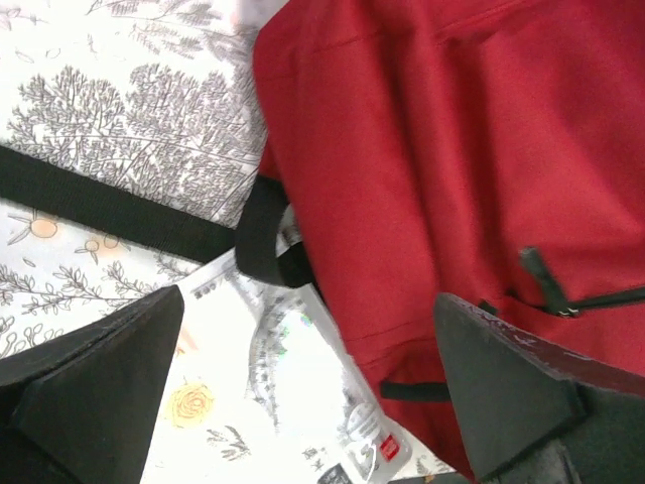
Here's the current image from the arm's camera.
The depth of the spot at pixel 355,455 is 30.4 cm.
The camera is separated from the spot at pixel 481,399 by 10.9 cm.
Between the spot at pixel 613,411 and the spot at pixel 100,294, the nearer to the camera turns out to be the spot at pixel 613,411.
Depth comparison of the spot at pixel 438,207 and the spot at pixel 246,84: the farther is the spot at pixel 246,84.
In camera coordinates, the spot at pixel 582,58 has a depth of 24.8 cm.
